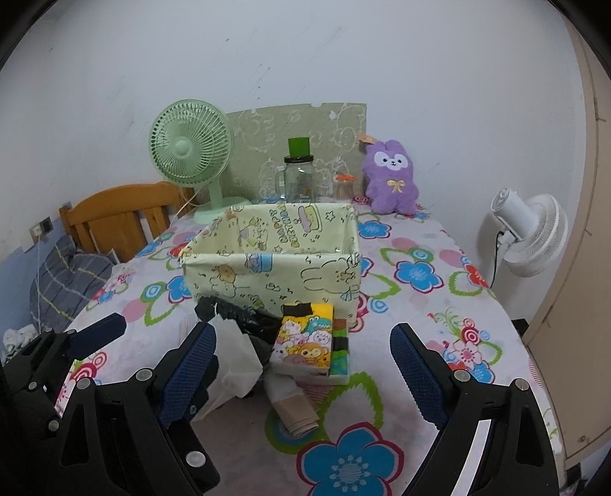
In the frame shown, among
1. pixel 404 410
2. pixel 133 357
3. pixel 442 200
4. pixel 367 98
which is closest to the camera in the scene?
pixel 404 410

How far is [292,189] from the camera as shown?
0.56 metres

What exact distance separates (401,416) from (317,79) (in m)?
0.73

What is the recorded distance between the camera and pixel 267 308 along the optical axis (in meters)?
0.26

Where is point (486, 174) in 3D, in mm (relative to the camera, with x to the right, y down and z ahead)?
(599, -255, 597)

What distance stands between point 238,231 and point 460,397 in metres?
0.37

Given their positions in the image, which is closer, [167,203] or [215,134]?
[215,134]

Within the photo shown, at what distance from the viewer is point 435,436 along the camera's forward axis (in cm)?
13.3

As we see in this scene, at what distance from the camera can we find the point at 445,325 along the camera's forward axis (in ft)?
0.80

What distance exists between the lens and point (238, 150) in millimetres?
661

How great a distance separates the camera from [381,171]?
1.799ft

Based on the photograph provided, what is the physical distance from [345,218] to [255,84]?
0.52 m

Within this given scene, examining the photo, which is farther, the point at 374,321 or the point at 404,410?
the point at 374,321

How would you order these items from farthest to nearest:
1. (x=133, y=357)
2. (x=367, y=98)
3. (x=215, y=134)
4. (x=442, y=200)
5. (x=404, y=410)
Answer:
1. (x=442, y=200)
2. (x=367, y=98)
3. (x=215, y=134)
4. (x=133, y=357)
5. (x=404, y=410)

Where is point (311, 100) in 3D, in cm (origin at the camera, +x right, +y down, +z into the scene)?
(1.7, -41.2, 57.6)

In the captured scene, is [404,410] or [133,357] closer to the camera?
[404,410]

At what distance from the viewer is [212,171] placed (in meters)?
0.50

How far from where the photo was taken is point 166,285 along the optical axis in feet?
1.17

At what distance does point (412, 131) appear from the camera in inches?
22.96

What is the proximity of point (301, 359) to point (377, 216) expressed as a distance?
0.44 meters

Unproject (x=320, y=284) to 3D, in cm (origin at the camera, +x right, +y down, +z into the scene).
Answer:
(1.5, 3.6, 22.9)

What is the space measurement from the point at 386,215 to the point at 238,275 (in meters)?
0.42

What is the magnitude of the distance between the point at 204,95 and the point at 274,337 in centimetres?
71.6
